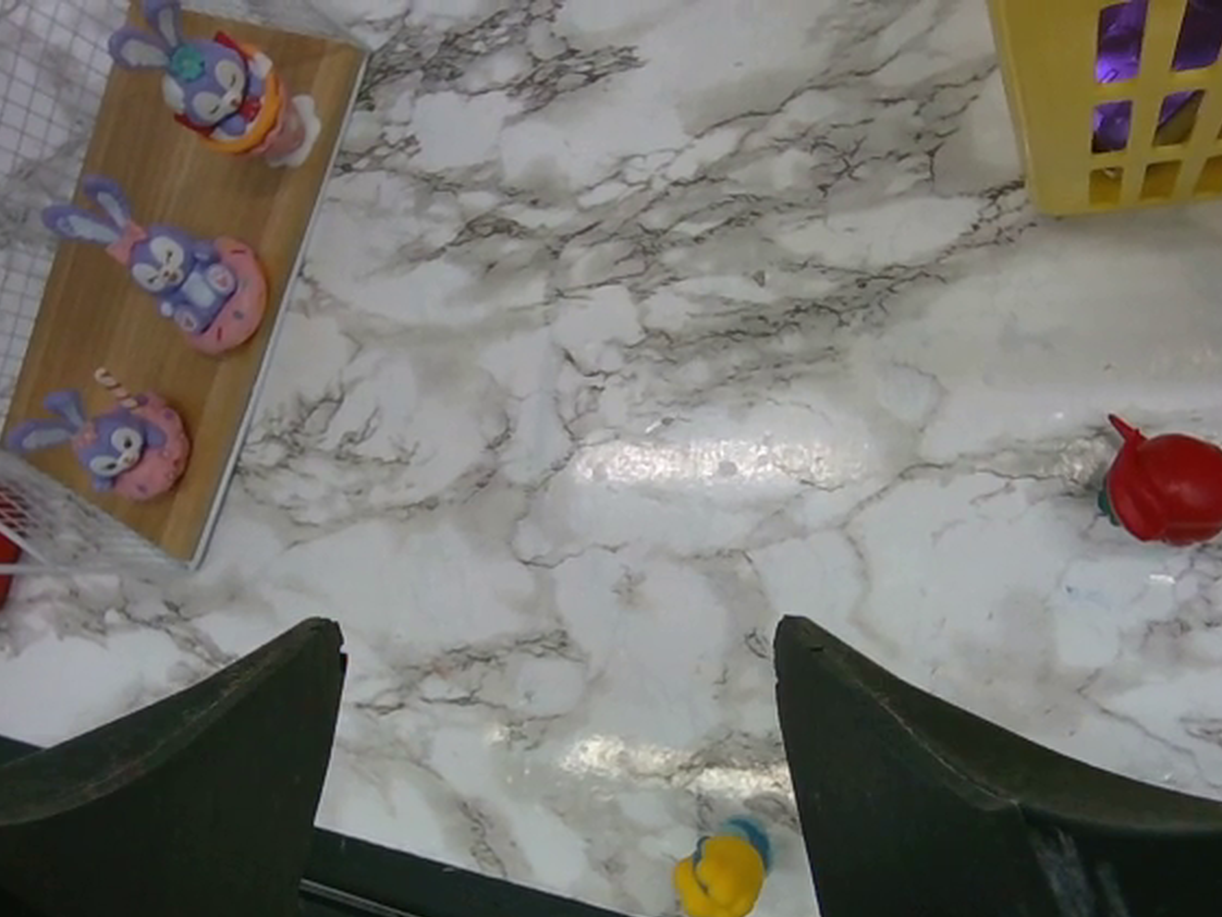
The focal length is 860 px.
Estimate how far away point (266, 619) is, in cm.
46.3
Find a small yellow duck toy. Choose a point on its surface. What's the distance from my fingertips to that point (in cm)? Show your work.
Where the fingertips would meet: pixel (554, 640), depth ~ 14.9 cm
Small yellow duck toy: pixel (722, 876), depth ~ 29.9 cm
Forward = object depth - fingertip depth = 29.9 - 14.9 = 15.0 cm
Right of the fingertips ~ 5.3 cm
Down from the fingertips ~ 10.3 cm
Total distance = sqrt(forward**2 + right**2 + down**2) = sqrt(15.0**2 + 5.3**2 + 10.3**2) = 19.0 cm
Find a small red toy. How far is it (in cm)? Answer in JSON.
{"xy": [1172, 488], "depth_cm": 25.2}
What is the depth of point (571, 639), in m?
0.385
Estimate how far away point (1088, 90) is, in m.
0.205
